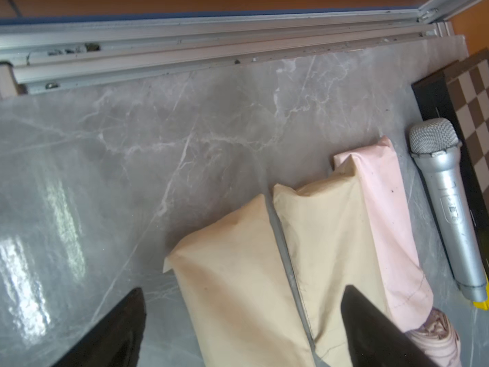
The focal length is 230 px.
With the checkerboard at pixel x=473, y=91 and the cream fabric at pixel x=323, y=215 compared, the object at the greater distance from the fingertips is the checkerboard.
The silver microphone is the target; the vertical direction the cream fabric at pixel x=323, y=215 needs to travel in the image is up.
Best lateral move for the gripper to clear the silver microphone: left.
